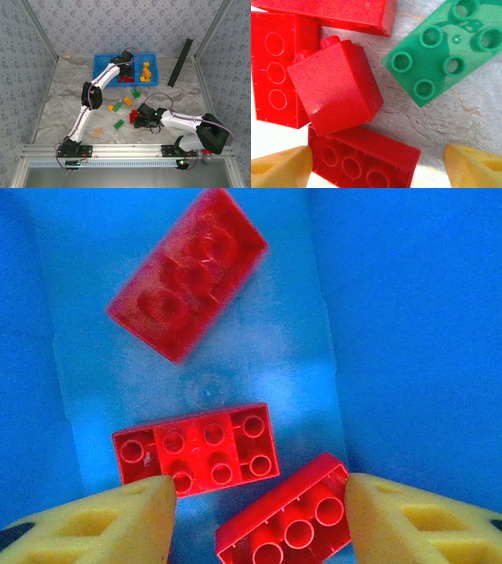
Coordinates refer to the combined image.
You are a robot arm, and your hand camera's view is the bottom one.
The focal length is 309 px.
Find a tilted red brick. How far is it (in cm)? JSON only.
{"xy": [281, 525], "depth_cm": 12.6}
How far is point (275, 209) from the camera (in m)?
0.15
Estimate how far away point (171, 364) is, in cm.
14.3
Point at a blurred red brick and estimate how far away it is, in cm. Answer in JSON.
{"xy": [187, 274], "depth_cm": 12.6}
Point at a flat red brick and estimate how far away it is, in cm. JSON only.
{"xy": [196, 450], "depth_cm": 12.4}
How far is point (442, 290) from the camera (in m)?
0.08
